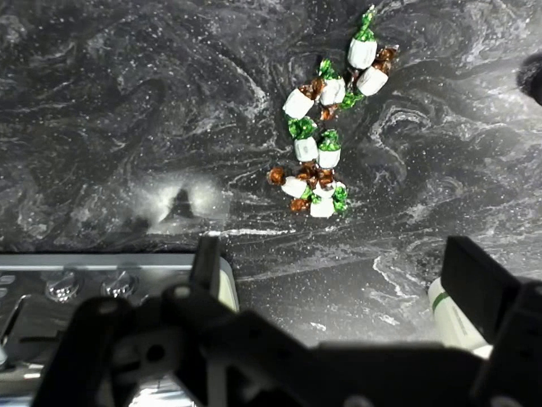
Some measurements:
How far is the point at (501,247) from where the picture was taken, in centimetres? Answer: 46.6 cm
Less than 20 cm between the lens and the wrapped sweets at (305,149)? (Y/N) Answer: N
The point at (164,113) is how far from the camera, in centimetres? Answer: 36.4 cm
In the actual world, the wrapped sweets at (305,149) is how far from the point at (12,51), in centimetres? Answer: 25.7 cm
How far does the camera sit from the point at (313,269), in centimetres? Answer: 47.9 cm
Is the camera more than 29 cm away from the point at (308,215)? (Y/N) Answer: Y
